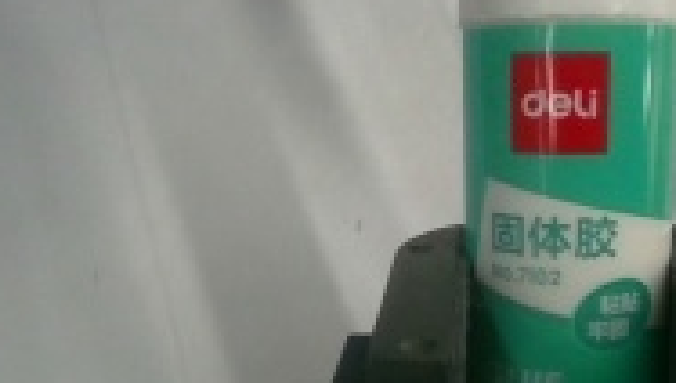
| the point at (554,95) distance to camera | 76 mm |
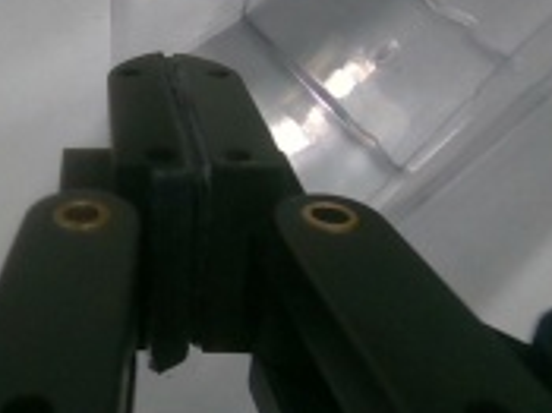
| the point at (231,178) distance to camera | 89 mm |
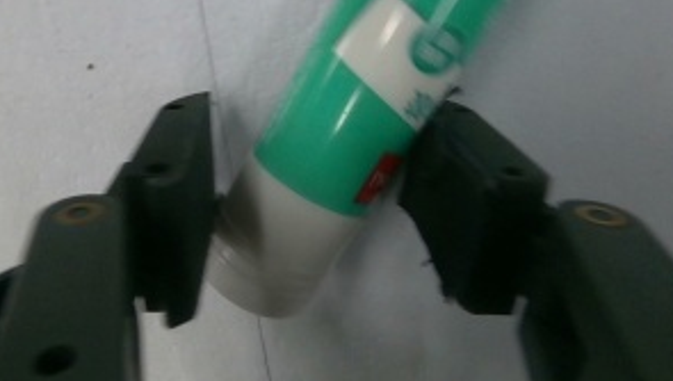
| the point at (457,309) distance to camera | 115 mm |
